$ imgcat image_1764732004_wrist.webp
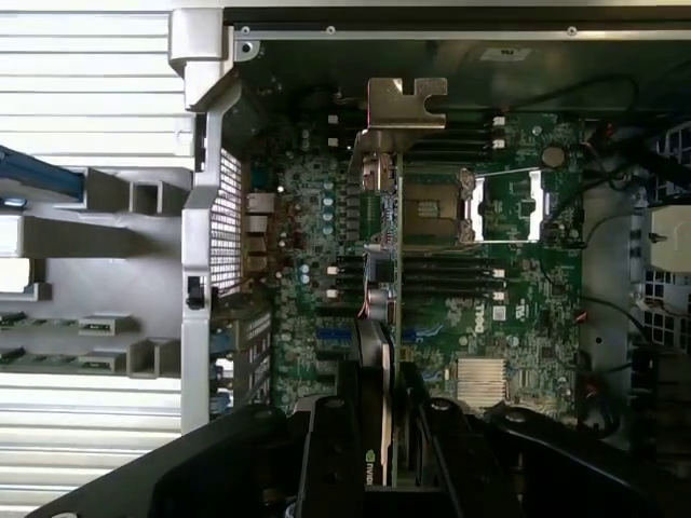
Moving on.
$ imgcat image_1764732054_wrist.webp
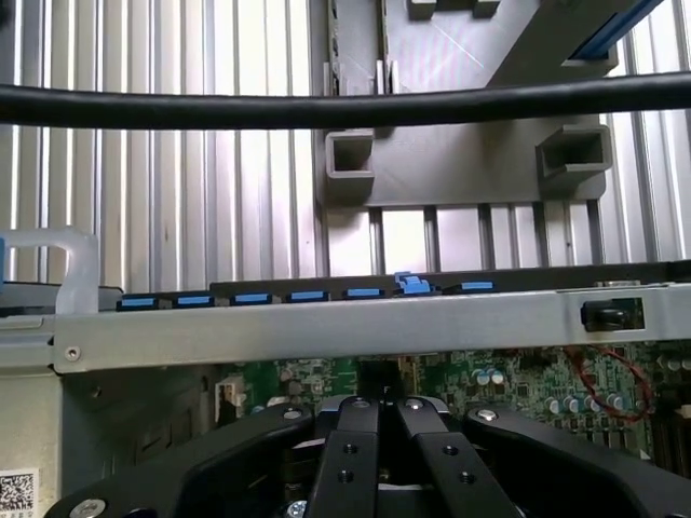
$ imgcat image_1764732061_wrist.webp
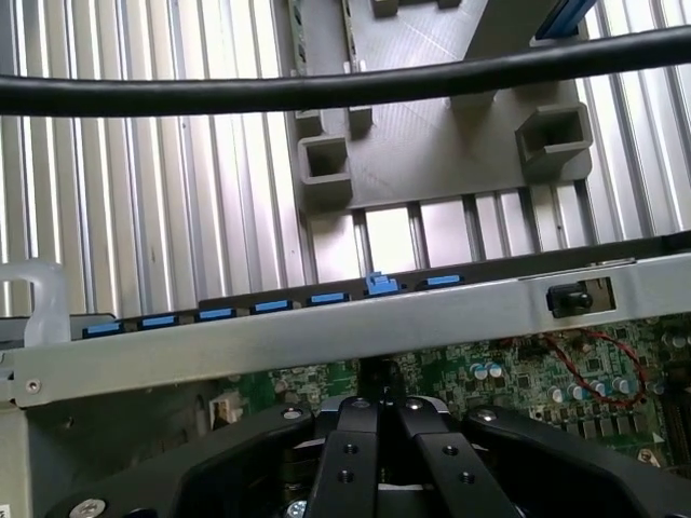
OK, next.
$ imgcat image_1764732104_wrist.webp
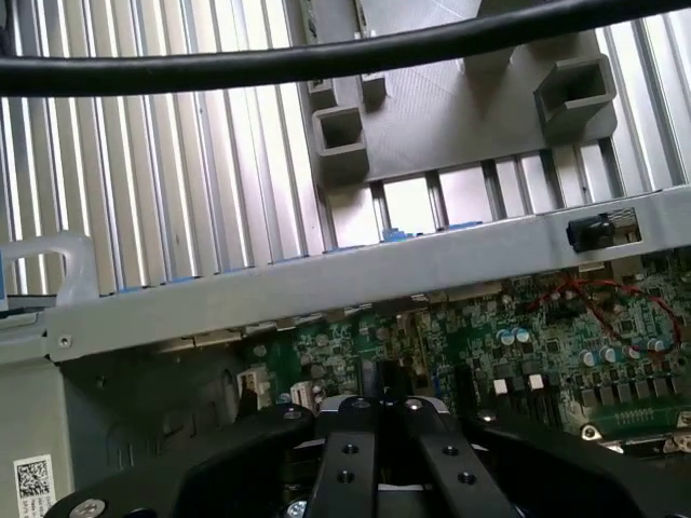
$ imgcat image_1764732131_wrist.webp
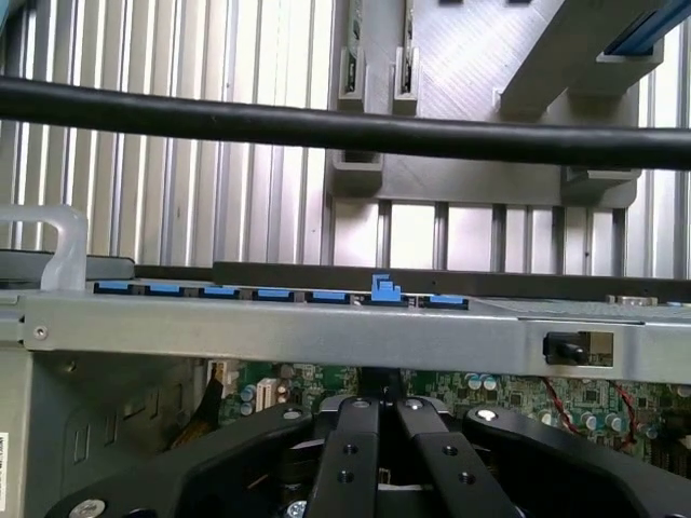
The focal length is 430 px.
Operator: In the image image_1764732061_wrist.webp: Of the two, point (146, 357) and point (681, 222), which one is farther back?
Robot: point (681, 222)
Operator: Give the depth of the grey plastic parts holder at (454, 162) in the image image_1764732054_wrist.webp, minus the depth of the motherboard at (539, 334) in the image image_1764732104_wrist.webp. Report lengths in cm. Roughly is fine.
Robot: 4
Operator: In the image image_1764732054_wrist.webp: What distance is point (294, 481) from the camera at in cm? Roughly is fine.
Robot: 10
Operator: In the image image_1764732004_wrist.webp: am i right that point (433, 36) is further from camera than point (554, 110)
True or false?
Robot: False
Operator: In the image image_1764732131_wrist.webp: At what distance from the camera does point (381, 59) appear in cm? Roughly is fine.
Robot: 30
